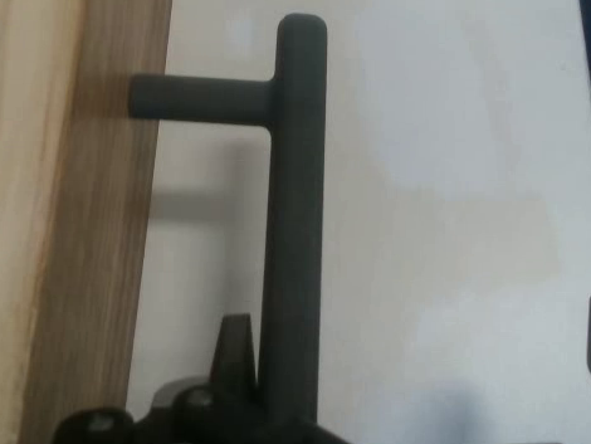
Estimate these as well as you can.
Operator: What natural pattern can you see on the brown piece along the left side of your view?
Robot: It has wood grain running along its length.
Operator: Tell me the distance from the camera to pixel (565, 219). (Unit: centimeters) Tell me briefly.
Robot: Somewhere near 28 centimetres.
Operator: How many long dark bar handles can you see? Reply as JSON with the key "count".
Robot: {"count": 1}
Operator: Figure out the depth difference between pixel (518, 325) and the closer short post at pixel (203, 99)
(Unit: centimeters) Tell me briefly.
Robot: It's 8 centimetres farther away.
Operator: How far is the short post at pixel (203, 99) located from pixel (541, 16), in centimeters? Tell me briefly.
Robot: About 19 centimetres apart.
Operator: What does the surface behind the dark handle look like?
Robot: It is a flat, pale, off-white surface with faint patches of cream and grey.
